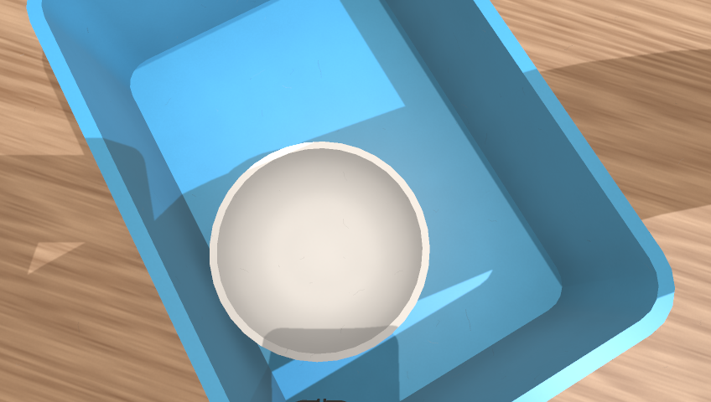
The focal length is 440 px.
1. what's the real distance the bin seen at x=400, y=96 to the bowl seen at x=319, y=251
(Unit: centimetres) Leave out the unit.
8.8
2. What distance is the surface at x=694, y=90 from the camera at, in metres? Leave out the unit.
0.231
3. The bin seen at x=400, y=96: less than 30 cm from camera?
Yes.
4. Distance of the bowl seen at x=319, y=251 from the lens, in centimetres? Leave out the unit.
20.5
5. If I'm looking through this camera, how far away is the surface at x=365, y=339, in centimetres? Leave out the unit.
17.6
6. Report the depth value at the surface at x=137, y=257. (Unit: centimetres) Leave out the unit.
21.0
